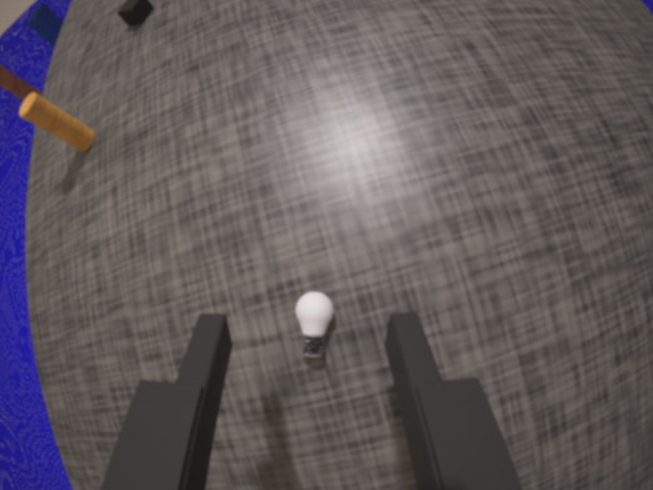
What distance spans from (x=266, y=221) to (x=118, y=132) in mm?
175

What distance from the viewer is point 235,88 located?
0.766ft

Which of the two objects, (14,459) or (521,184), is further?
(14,459)

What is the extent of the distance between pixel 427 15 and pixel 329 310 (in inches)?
9.74

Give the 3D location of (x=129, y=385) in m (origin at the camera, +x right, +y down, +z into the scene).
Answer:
(-0.145, 0.101, 0.200)

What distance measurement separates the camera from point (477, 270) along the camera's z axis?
0.184m

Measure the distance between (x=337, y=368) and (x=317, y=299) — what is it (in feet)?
0.148

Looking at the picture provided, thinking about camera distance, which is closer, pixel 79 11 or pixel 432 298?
pixel 432 298

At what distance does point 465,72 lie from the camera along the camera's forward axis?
0.689ft

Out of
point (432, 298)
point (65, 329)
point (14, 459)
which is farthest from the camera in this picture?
point (14, 459)

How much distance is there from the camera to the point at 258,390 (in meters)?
0.188

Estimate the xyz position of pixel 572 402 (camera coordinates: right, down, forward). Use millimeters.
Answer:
(160, 98, 157)

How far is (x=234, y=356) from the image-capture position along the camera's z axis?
0.194 metres

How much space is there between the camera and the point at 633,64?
0.632 feet

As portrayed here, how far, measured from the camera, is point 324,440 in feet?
0.578

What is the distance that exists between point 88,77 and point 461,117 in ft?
1.242

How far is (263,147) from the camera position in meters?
0.219
